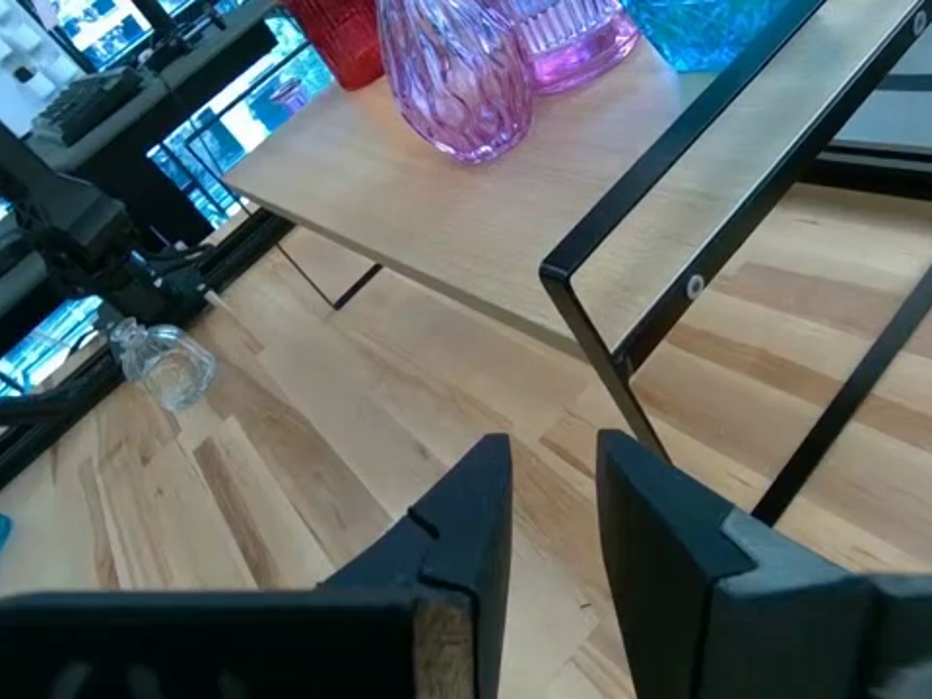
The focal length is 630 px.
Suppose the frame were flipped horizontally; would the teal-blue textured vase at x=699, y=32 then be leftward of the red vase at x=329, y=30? yes
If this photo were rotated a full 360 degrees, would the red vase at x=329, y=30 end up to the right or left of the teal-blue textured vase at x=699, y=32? left
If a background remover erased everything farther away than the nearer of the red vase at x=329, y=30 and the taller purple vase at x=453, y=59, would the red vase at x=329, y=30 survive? no
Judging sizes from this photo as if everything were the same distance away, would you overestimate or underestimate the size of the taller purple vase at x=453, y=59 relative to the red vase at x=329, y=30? overestimate
